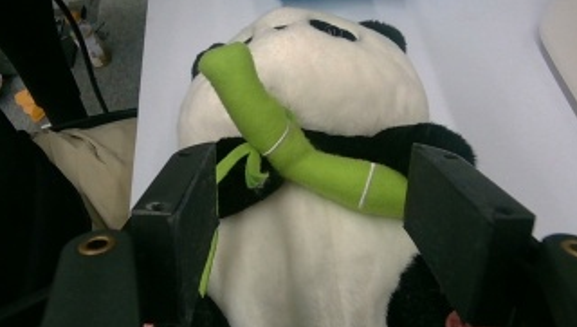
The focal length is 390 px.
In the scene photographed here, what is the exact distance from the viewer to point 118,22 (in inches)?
53.24

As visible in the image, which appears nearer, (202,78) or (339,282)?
(339,282)

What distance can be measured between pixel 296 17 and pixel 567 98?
0.717 feet

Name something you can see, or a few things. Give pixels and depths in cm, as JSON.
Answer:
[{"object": "green bamboo stalk", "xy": [298, 150], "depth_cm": 14.5}]

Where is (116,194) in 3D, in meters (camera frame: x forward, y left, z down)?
(0.391, 0.174, 0.031)

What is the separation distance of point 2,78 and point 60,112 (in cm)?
90.1

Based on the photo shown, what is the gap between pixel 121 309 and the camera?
52mm

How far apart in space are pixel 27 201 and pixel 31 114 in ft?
3.281

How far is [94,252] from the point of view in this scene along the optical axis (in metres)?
0.063

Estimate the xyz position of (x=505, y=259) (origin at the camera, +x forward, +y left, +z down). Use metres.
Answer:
(0.072, -0.039, 0.017)

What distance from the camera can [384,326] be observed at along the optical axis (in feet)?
0.435

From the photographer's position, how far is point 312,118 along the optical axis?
0.172 m

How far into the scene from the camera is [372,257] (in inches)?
5.50

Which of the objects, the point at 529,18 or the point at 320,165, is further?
the point at 529,18

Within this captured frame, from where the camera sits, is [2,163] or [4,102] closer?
[2,163]

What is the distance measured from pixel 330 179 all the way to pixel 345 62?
6.1 centimetres

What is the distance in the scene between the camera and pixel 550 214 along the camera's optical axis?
0.248 metres

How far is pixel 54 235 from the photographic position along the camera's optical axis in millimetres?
345
